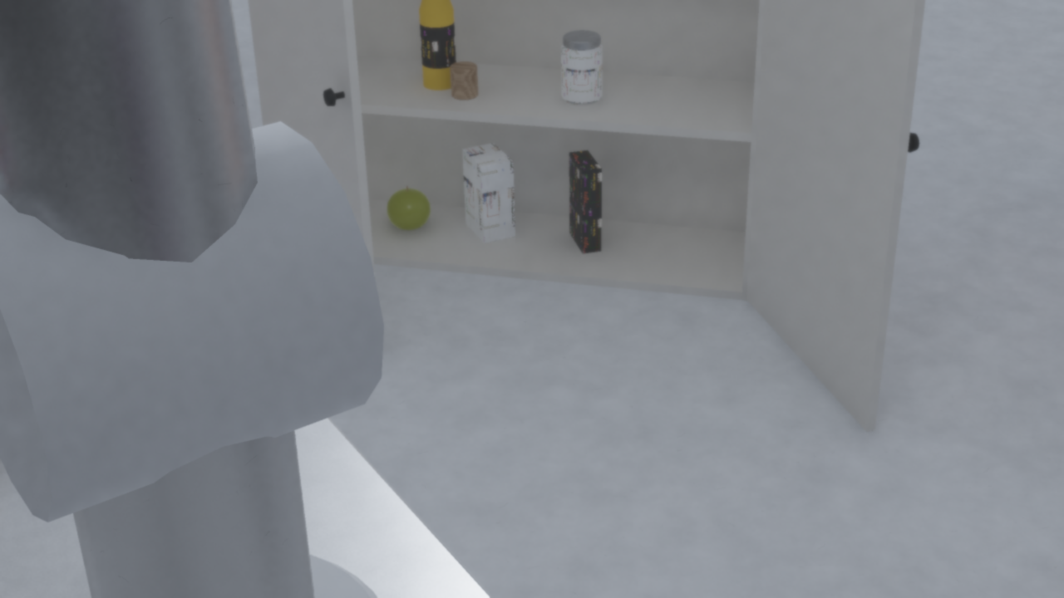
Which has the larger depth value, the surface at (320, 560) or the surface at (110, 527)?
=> surface at (320, 560)
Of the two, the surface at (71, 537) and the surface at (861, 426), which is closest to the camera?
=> surface at (71, 537)
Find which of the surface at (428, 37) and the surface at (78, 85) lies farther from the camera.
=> surface at (428, 37)
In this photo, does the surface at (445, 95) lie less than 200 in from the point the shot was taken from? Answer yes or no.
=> Yes.
